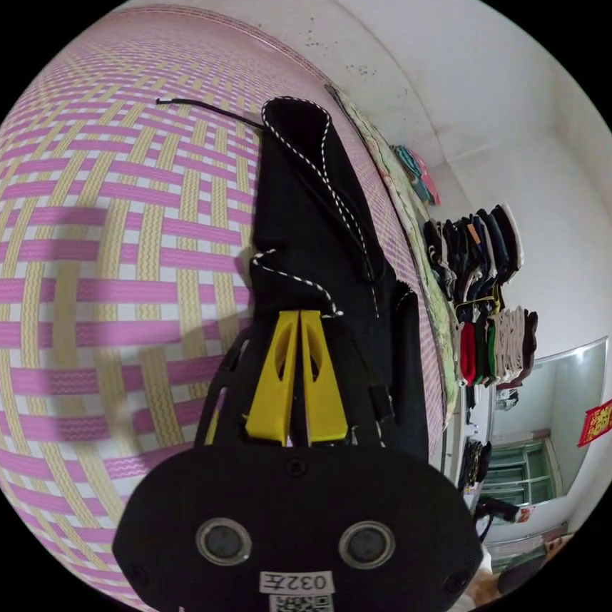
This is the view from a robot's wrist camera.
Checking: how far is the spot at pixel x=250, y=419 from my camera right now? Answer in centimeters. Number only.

6.3

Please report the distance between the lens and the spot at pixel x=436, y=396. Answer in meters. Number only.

0.488

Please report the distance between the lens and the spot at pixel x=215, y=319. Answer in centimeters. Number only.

11.6

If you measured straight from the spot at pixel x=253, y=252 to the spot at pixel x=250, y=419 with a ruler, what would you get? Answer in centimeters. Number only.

12.0

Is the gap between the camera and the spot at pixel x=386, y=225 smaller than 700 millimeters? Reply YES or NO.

YES

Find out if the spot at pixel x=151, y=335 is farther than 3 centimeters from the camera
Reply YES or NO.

YES

